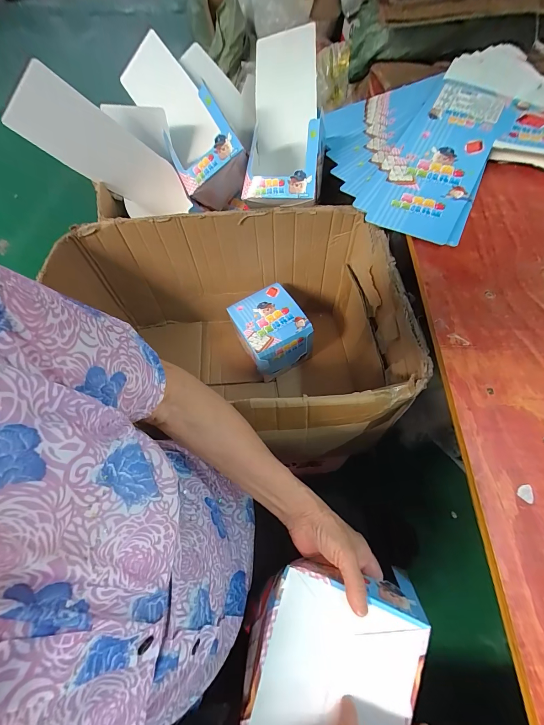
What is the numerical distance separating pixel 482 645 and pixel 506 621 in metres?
0.75

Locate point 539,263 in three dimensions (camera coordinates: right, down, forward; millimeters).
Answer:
(411, -152, 487)

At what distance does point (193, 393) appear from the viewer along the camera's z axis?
33.6cm

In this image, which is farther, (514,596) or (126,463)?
(514,596)

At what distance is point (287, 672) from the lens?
1.049 ft

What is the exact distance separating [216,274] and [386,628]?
2.413 ft

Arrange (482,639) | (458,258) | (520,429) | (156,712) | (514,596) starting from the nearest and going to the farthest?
(156,712) → (514,596) → (520,429) → (458,258) → (482,639)

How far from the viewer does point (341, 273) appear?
30.59 inches

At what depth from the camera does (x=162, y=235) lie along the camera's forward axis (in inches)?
26.72

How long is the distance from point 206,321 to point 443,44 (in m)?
0.95

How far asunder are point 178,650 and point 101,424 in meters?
0.22

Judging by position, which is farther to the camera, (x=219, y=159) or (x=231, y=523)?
(x=219, y=159)

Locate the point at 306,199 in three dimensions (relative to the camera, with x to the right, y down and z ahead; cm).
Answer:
(6.8, -31.4, 61.2)

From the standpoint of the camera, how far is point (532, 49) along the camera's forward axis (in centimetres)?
82.1

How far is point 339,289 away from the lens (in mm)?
816

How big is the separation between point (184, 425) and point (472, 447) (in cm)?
32.2

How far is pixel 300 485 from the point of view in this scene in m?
0.35

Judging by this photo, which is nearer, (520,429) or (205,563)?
(205,563)

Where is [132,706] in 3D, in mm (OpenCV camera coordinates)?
(-94, 232, 213)

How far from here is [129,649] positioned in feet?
0.71

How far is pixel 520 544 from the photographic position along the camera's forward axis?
1.030ft

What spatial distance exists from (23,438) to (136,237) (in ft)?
2.01

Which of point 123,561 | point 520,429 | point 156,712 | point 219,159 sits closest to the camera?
point 123,561
